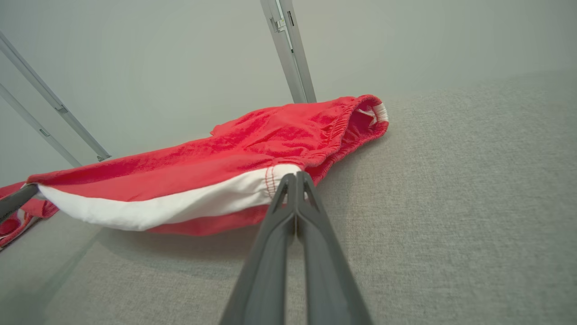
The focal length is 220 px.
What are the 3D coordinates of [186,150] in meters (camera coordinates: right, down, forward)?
(-0.135, -0.016, 0.297)

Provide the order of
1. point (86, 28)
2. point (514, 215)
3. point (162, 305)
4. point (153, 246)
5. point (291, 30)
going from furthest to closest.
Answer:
point (86, 28) → point (291, 30) → point (153, 246) → point (162, 305) → point (514, 215)

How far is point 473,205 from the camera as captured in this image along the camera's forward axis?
0.16 m

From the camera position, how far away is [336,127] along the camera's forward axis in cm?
21.9

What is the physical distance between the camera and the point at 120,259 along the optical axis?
0.762 ft

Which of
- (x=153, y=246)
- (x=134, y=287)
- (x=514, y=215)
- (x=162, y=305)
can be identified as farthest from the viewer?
(x=153, y=246)

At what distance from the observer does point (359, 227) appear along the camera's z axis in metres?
0.17

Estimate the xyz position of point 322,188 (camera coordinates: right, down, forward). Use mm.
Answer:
(34, 26, 218)

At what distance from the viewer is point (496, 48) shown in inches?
20.06

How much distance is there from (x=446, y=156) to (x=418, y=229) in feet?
0.29

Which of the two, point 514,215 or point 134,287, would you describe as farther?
point 134,287

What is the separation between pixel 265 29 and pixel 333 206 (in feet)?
1.85

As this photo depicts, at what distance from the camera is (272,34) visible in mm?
596

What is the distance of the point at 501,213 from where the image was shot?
0.15 meters

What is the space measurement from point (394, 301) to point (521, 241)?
0.09m

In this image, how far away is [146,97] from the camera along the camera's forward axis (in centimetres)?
81.0

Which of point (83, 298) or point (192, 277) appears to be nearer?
point (192, 277)

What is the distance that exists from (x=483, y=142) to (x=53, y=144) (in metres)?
1.34

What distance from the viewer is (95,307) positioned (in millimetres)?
196

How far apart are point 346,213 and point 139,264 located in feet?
0.68

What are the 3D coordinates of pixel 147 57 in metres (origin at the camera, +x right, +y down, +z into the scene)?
(-0.455, -0.340, 0.709)

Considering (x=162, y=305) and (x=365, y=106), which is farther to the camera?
(x=365, y=106)

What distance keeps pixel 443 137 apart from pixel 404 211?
4.21 inches
